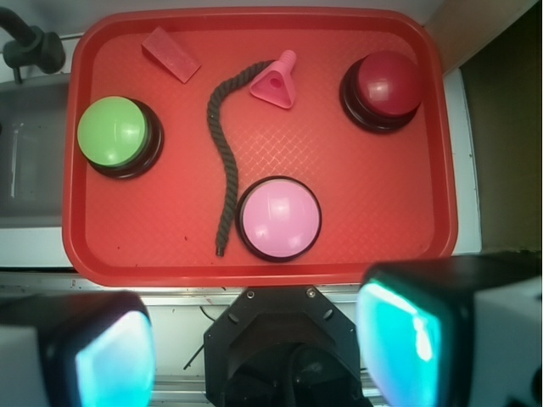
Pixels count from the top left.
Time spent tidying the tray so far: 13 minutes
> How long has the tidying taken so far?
The tidying has taken 13 minutes so far.
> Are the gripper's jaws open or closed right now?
Open, with the fingers wide apart.
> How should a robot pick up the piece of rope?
Pinch it gently around its middle and lift slowly, since it is likely to bend and droop.
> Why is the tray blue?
It isn't blue; it's red.
> I'm trying to tell which is farther from the camera, the pink button at pixel [281, 216] or point [244, 83].
Point [244, 83]
